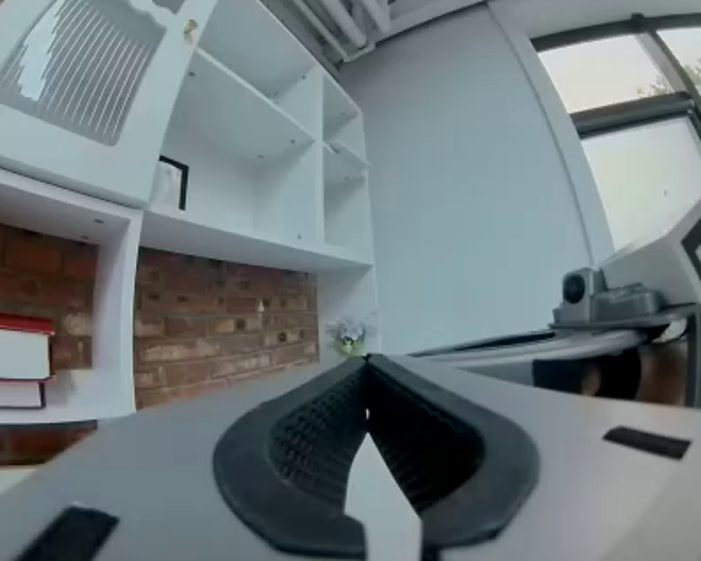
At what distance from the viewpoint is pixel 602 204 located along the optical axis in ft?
2.411

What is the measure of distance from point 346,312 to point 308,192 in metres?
0.444

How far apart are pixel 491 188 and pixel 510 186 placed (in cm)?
8.0

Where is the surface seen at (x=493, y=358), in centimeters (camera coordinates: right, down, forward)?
(5.0, 2.9, 8.9)

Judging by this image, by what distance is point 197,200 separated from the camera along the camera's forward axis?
0.598m

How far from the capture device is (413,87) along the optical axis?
1.151m

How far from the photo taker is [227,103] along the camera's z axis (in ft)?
1.600

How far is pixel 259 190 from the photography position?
0.752 metres

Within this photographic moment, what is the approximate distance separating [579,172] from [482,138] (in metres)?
0.432

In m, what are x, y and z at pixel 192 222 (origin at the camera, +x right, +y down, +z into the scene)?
(-0.240, -0.081, 0.366)

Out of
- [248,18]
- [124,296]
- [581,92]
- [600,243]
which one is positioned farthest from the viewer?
[581,92]

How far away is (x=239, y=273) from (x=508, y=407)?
81.3 cm

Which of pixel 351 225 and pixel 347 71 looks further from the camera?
pixel 347 71

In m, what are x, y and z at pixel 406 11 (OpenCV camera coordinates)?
(0.315, -1.554, 1.059)

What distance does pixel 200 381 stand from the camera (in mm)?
649

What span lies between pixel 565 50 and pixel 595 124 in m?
0.635

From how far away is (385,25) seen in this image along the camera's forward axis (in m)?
1.029

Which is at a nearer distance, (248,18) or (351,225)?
(248,18)

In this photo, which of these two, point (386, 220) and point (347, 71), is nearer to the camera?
point (386, 220)

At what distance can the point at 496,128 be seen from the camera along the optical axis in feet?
3.090

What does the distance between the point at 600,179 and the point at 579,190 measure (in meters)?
0.473

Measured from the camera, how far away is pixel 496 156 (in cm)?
94.6

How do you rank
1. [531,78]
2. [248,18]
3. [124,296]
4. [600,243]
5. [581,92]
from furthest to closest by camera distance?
1. [581,92]
2. [531,78]
3. [600,243]
4. [248,18]
5. [124,296]
